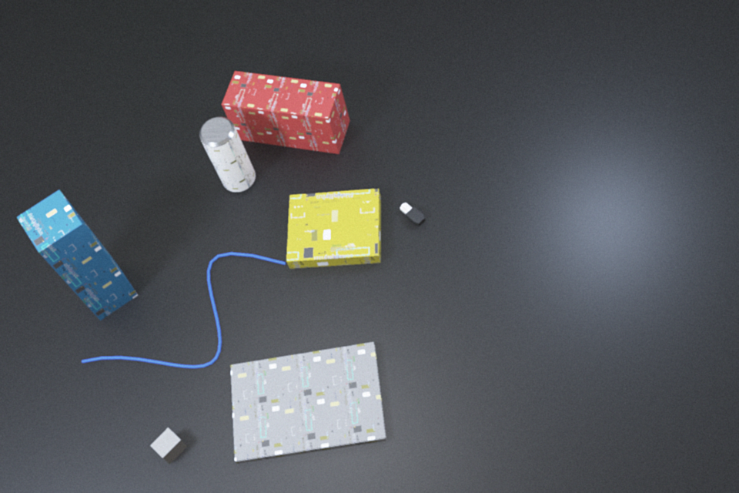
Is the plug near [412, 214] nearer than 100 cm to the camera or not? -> no
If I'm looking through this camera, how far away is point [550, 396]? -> 135 cm
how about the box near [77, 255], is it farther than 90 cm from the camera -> yes
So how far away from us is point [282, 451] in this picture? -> 135 cm
